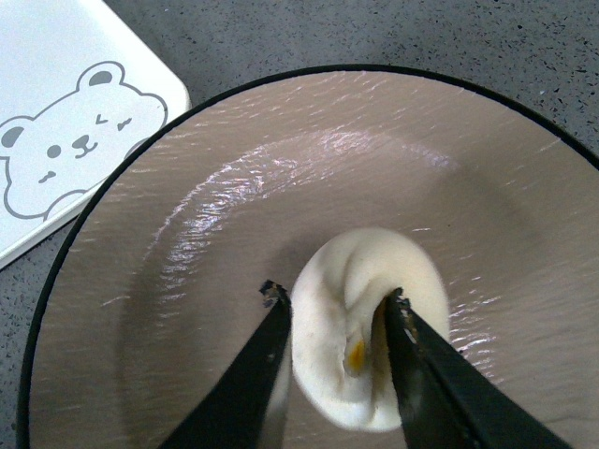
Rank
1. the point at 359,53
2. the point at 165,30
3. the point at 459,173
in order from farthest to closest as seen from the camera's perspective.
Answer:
1. the point at 165,30
2. the point at 359,53
3. the point at 459,173

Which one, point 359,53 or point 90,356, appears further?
point 359,53

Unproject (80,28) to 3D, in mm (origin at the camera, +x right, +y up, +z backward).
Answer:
(-178, 164, -301)

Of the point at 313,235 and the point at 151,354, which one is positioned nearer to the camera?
the point at 151,354

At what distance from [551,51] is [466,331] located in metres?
0.190

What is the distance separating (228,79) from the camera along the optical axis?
0.822 ft

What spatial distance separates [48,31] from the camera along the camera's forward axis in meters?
0.309

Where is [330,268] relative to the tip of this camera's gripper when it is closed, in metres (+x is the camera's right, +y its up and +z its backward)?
(0.000, 0.011, 0.002)

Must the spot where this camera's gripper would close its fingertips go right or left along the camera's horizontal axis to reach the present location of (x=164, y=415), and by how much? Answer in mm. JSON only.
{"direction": "left", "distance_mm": 58}

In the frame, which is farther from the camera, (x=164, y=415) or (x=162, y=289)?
(x=162, y=289)

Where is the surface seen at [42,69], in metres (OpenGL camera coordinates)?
(-0.199, 0.125, -0.287)

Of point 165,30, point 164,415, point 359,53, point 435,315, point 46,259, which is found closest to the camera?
point 435,315

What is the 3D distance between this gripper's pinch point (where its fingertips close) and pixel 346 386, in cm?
2.1

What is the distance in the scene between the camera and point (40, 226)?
0.207 m

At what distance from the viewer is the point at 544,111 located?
0.205m

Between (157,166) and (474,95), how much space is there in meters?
0.138

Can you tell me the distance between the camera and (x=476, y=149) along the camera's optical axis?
0.152m

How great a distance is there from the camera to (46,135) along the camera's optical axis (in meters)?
0.252

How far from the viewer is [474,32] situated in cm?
23.6

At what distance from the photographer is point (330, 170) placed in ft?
0.563

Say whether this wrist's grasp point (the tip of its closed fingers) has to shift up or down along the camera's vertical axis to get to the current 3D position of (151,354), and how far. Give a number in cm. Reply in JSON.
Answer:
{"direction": "down", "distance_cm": 2.7}

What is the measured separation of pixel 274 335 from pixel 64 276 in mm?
109

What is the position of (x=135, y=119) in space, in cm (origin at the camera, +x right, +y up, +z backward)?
(-10.8, 7.3, -24.5)

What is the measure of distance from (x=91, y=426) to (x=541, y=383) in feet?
0.497

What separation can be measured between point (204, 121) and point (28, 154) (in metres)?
0.157

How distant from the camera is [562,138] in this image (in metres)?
0.139

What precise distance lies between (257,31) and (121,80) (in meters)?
0.104
